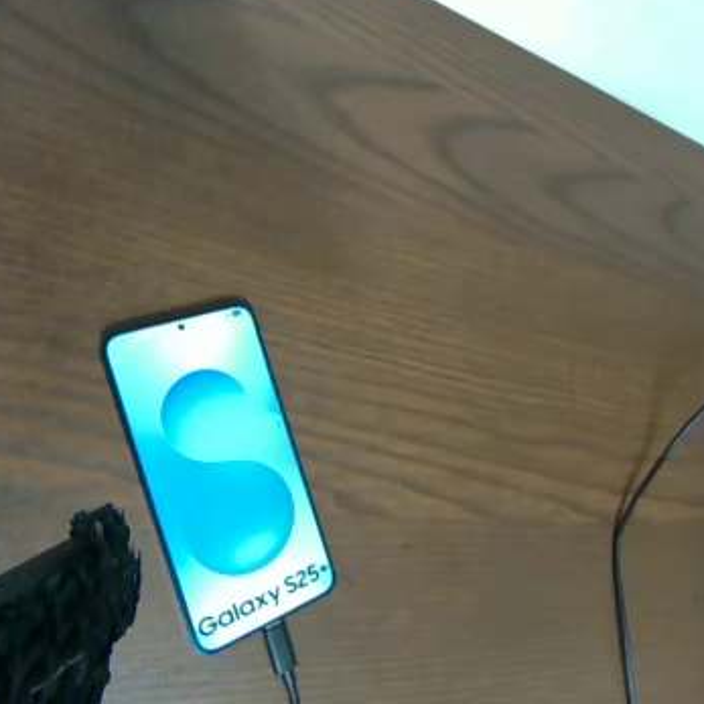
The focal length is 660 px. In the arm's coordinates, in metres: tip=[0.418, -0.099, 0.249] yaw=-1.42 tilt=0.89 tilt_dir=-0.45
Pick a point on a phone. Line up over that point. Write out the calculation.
Phone: at (201, 412)
Going straight down, the gripper lands at: (109, 521)
Offset right in the image ≈ 0.033 m
Offset up in the image ≈ 0.052 m
Image right, in the arm's axes = (cos(yaw), sin(yaw)) = (cos(-1.42), sin(-1.42)) = (0.150, -0.989)
Image up, in the arm's axes = (-sin(yaw), cos(yaw)) = (0.989, 0.150)
Move = offset right × image right + offset up × image up = 0.033 × (0.150, -0.989) + 0.052 × (0.989, 0.150) = (0.056, -0.025) m
New position = tip + move = (0.418, -0.099) + (0.056, -0.025) = (0.474, -0.124) m
Distance to move = √(0.056² + (-0.025)²) = 0.061 m
Already lined up (within 0.02 m)? 0.061 ≥ 0.02, so no
